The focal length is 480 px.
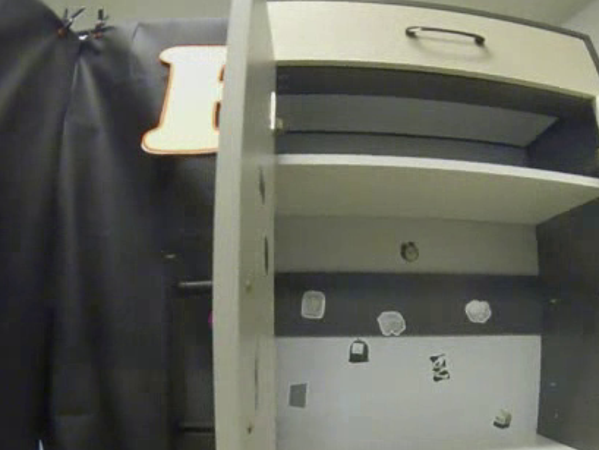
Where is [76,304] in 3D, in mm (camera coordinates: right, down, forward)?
(-409, 145, 782)

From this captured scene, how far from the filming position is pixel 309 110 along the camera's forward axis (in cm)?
75.8

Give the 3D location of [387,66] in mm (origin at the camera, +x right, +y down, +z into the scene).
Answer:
(113, -246, 591)

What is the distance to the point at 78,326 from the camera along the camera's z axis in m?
0.773

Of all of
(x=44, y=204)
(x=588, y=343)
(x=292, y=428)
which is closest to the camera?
(x=588, y=343)

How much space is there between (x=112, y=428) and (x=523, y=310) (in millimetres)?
803

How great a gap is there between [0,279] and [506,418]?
892 mm

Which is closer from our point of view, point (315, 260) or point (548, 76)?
point (548, 76)

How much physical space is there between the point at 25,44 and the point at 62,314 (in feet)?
1.949

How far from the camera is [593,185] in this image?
0.573 meters

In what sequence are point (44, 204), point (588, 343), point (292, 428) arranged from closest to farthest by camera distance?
point (588, 343) → point (292, 428) → point (44, 204)

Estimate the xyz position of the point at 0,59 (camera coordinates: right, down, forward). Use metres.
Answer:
(-0.495, -0.365, 0.646)

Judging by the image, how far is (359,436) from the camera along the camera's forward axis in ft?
2.260

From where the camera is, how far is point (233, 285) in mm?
242

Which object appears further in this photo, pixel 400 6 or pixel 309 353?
pixel 309 353

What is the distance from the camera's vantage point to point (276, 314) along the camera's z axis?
2.465 ft

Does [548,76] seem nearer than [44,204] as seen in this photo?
Yes

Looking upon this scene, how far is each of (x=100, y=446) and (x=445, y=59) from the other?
0.925m

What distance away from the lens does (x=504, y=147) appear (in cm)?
83.8

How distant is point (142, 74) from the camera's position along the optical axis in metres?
0.929

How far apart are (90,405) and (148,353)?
15.9 cm

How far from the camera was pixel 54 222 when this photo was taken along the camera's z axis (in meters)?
0.809

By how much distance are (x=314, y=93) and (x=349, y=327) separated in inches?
16.72
